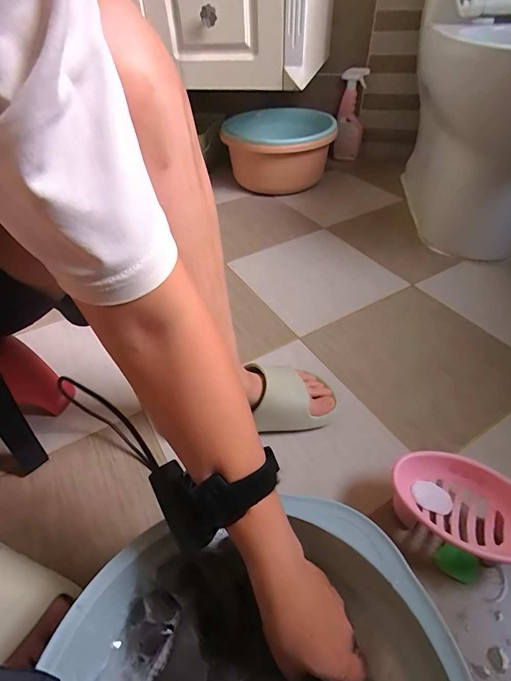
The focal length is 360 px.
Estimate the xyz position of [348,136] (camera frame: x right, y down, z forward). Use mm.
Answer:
(310, -681, 1194)

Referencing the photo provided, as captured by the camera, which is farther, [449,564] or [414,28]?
[414,28]

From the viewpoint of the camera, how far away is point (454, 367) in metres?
0.600

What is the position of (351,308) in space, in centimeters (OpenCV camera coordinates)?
(19.5, -6.5, 72.7)

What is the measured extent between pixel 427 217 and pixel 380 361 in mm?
914

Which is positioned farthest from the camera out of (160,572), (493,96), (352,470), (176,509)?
(493,96)

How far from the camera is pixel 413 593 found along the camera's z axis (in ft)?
0.944

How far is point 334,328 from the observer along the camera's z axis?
676 mm

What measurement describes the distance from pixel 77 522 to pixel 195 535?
25.0 centimetres

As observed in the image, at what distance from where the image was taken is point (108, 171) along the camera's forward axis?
0.570 ft

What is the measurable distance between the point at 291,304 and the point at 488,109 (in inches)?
19.77

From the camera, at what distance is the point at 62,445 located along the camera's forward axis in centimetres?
51.4

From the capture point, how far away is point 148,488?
1.553 feet

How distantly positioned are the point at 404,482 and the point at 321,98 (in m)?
1.269

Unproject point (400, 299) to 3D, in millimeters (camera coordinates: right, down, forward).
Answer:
(294, -84, 727)

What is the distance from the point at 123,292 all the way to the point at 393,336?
56.3cm

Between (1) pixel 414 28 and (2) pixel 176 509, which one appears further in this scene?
(1) pixel 414 28

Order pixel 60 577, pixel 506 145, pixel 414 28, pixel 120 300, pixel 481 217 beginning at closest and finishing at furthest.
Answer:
pixel 120 300 < pixel 60 577 < pixel 506 145 < pixel 414 28 < pixel 481 217

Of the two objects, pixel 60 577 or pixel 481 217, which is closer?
pixel 60 577

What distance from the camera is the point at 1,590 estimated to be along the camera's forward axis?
0.343m

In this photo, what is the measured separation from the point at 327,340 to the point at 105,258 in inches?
20.22

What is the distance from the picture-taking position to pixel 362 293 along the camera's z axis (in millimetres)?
759

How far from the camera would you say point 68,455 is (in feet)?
1.659
